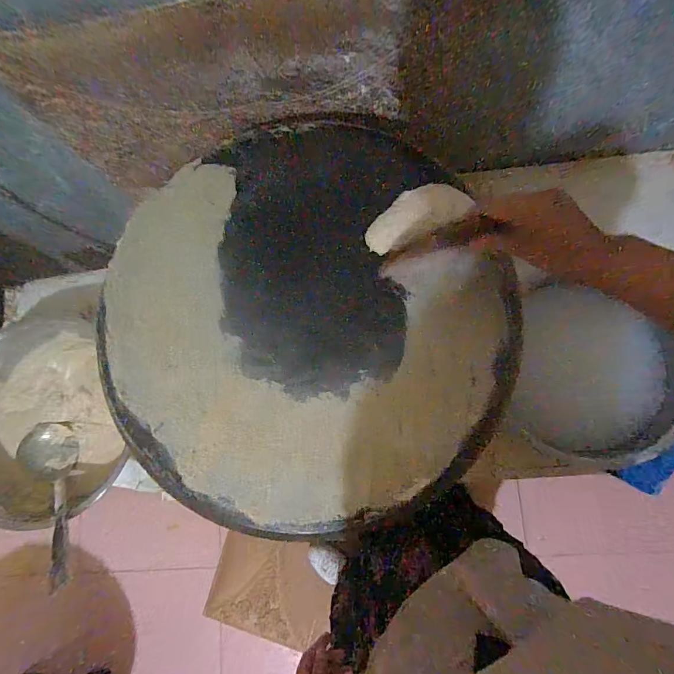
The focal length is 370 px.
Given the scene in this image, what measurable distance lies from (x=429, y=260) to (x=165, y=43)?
1.374 ft

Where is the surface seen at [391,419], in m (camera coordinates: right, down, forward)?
(0.064, 0.097, 0.435)

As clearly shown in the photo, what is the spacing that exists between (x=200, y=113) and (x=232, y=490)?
49.6cm

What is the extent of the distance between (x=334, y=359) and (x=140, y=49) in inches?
17.35

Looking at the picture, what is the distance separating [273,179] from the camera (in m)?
0.501

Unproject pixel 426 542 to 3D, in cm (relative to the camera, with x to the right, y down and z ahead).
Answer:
(10.0, 22.9, 41.1)

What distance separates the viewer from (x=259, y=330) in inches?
18.02

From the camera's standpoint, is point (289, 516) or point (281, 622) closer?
point (289, 516)

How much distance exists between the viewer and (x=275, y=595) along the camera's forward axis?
1.090 metres

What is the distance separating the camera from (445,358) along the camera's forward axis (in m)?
0.450

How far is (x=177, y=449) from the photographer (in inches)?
17.21

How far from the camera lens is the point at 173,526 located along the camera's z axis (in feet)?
4.279

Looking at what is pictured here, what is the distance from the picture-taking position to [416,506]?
0.418 meters

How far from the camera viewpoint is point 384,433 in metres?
0.433

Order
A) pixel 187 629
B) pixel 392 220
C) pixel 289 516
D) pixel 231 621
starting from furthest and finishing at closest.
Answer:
pixel 187 629, pixel 231 621, pixel 392 220, pixel 289 516

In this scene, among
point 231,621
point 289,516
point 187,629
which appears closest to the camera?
point 289,516

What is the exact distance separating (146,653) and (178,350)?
128.0 centimetres

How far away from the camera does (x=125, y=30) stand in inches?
17.46

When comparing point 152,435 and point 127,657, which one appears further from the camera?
point 127,657

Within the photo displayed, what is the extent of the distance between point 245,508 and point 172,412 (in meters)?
0.143

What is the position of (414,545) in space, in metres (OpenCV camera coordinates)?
(0.086, 0.232, 0.410)

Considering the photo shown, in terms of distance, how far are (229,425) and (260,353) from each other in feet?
0.309

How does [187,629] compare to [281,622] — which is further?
[187,629]
